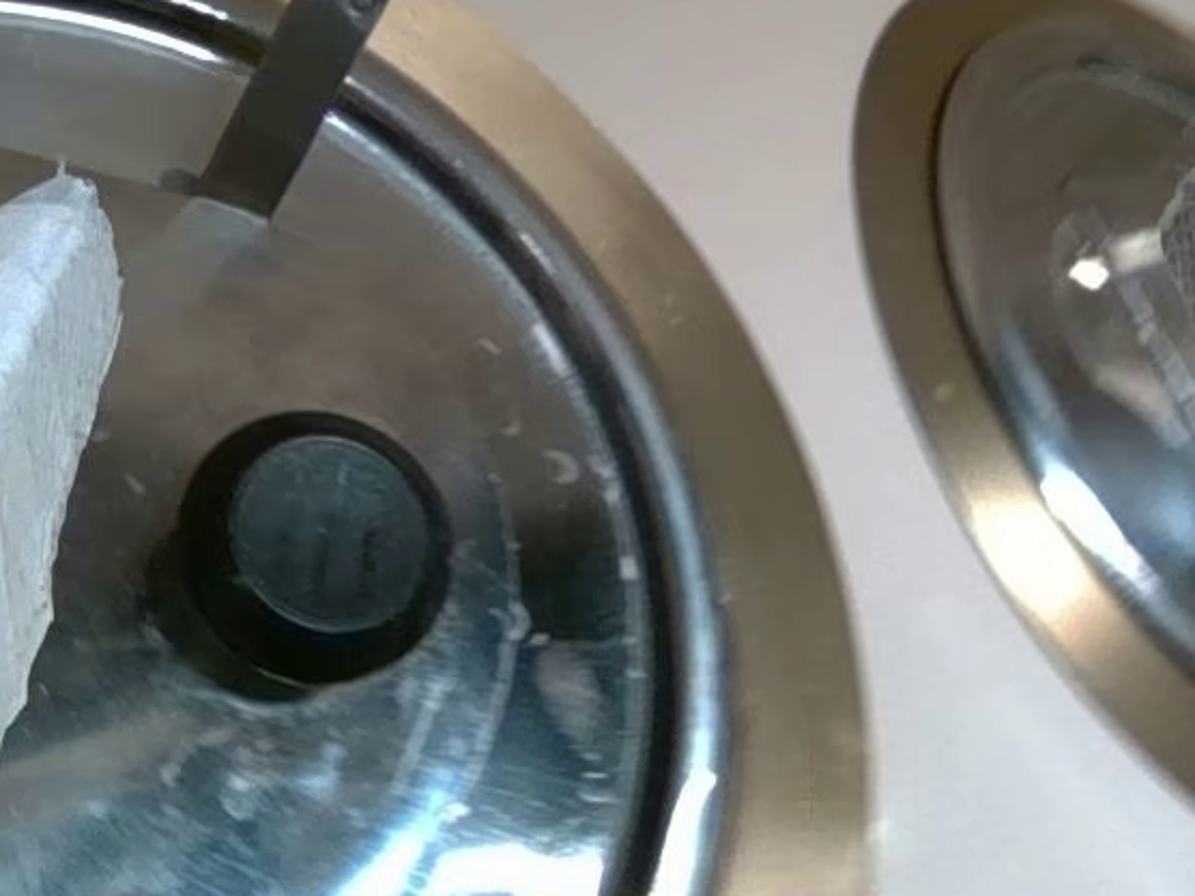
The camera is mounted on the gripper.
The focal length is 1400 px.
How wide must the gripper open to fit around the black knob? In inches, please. 1.7
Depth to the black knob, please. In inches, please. 8.8
